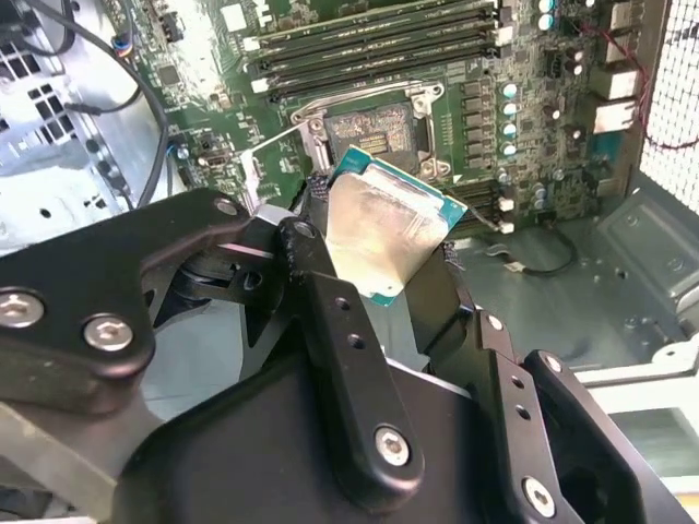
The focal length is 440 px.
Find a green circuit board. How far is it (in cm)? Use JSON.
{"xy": [234, 66], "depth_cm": 27.5}
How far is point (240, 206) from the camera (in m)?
0.11
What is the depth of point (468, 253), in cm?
34.0
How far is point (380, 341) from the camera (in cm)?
27.8
